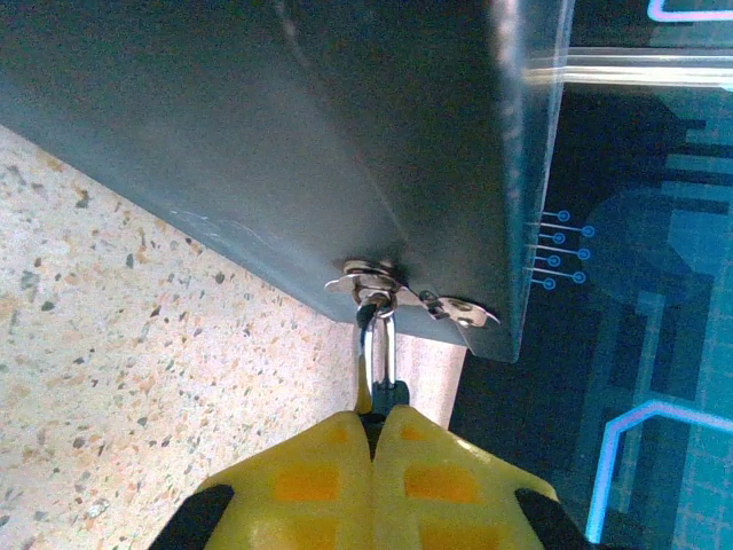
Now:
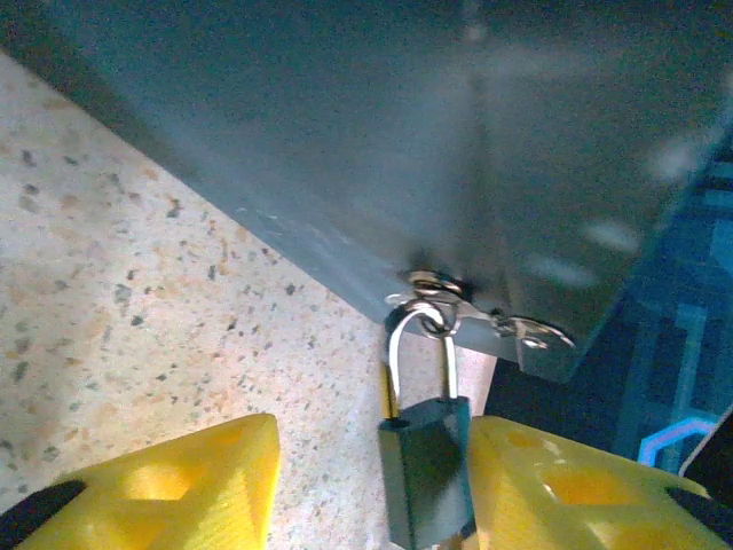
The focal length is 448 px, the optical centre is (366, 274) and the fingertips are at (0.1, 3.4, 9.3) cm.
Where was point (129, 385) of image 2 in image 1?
[43, 368]
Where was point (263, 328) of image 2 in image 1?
[192, 315]
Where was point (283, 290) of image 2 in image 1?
[211, 279]
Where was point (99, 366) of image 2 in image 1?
[8, 349]
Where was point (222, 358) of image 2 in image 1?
[147, 343]
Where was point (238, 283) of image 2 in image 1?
[160, 271]
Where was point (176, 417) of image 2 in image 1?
[98, 400]
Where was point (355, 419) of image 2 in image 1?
[304, 406]
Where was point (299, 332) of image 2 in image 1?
[233, 320]
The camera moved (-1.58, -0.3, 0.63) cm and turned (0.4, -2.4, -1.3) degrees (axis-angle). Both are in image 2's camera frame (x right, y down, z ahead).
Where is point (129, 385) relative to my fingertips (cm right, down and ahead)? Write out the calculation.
Match in image 1: (43, 368)
Lens distortion: small
Corrected for the turn = (43, 368) rotated by (-0.4, 2.4, 1.3) degrees = (68, 362)
Parallax in x = 68 − 129 = -61 px
Pixels from centre = 68 − 366 = -298 px
Depth = (focal length × move right − pixels from centre × move ahead) ÷ parallax = (448 × (-1.58) − (-298) × 0.63) ÷ (-61) = (-707.84 − (-187.74)) ÷ (-61) = -520.1 ÷ (-61) = 8.5 cm
Right of the camera = (x − centre x) × depth ÷ focal length = (129 − 366) × 8.5 ÷ 448 = -4.5 cm
Down from the camera = (y − centre y) × depth ÷ focal length = (385 − 274) × 8.5 ÷ 448 = 2.1 cm
From the fingertips = (right, down, depth) − fingertips = (-4.5, 2.1, 8.5) − (0.1, 3.4, 9.3) = (-4.6, -1.3, -0.8) cm
Is that point where the fingertips would close? maybe
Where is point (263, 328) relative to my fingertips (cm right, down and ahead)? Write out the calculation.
Match in image 1: (192, 315)
Lens distortion: small
Corrected for the turn = (192, 315) rotated by (-0.4, 2.4, 1.3) degrees = (212, 314)
Parallax in x = 212 − 263 = -51 px
Pixels from centre = 212 − 366 = -154 px
Depth = (focal length × move right − pixels from centre × move ahead) ÷ parallax = (448 × (-1.58) − (-154) × 0.63) ÷ (-51) = (-707.84 − (-97.02)) ÷ (-51) = -610.82 ÷ (-51) = 12.0 cm
Right of the camera = (x − centre x) × depth ÷ focal length = (263 − 366) × 12.0 ÷ 448 = -2.8 cm
Down from the camera = (y − centre y) × depth ÷ focal length = (328 − 274) × 12.0 ÷ 448 = 1.4 cm
From the fingertips = (right, down, depth) − fingertips = (-2.8, 1.4, 12.0) − (0.1, 3.4, 9.3) = (-2.9, -2.0, 2.7) cm
Is that point where the fingertips would close? no
